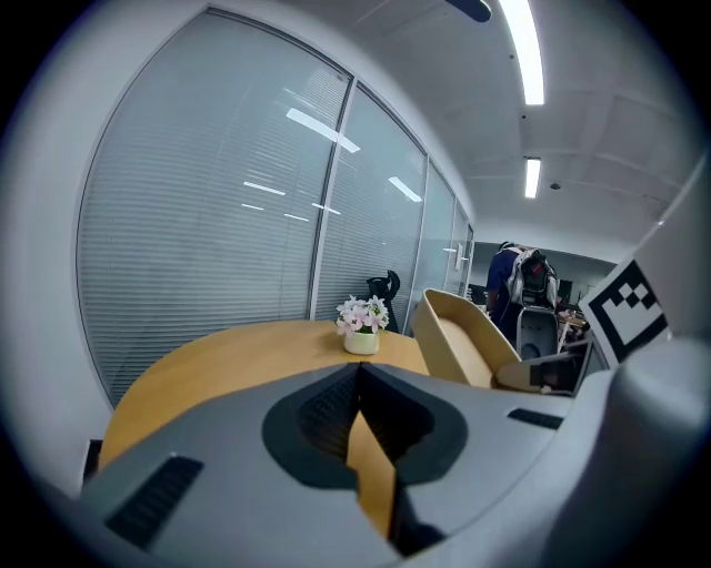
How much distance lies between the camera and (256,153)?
1.758 feet

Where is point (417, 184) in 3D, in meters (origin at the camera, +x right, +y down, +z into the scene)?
(0.556, -0.927, 1.370)

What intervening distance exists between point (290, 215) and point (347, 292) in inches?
21.43

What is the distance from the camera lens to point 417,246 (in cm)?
153.1

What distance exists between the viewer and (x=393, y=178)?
1.133m

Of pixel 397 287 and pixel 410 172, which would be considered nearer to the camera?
pixel 397 287

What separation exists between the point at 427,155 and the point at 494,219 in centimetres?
310.2

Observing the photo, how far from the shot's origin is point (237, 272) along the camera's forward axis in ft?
1.981

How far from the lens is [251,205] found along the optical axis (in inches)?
23.12

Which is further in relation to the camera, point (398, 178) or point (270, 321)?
point (398, 178)

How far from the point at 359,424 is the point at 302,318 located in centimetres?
66.5

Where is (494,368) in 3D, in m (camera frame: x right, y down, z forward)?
(0.178, 0.109, 0.167)

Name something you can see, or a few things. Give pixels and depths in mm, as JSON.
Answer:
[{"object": "container", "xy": [461, 338], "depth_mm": 217}]

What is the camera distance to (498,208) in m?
3.026

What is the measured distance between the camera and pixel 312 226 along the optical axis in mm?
799

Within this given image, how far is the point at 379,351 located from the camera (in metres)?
0.591

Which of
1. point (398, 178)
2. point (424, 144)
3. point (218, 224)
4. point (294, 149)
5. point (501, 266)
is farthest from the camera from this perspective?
point (424, 144)

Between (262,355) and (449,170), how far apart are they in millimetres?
2828
